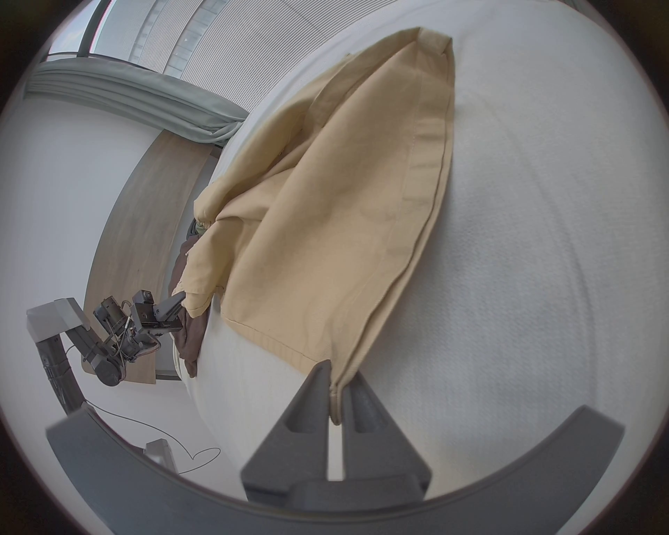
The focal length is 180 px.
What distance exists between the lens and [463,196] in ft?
0.240

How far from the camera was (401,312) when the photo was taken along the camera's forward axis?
84mm

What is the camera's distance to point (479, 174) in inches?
2.69

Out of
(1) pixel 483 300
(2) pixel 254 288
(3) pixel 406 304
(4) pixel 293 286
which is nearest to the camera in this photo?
(1) pixel 483 300

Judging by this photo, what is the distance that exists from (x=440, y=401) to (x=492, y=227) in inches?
3.16

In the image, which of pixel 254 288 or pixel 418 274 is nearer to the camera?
pixel 418 274

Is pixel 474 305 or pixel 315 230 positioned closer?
pixel 474 305

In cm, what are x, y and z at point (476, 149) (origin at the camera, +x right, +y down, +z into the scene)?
(7.7, -6.4, 7.0)

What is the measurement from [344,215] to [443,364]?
0.322ft

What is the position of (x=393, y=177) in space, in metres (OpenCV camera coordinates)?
(0.036, -0.054, 0.098)

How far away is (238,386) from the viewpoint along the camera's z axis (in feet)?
0.579

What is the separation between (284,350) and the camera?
0.424 ft

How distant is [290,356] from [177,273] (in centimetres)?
52.6

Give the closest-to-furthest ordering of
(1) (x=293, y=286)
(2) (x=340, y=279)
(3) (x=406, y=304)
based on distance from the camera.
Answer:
(3) (x=406, y=304) → (2) (x=340, y=279) → (1) (x=293, y=286)

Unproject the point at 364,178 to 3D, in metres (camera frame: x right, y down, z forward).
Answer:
(0.020, -0.056, 0.106)

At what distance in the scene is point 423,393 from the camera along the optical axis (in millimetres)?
67

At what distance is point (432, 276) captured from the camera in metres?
0.078

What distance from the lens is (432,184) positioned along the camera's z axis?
8.1 centimetres

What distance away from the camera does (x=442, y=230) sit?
0.077 meters

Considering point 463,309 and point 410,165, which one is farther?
point 410,165

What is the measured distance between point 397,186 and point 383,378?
0.105 metres

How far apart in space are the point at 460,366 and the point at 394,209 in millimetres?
84
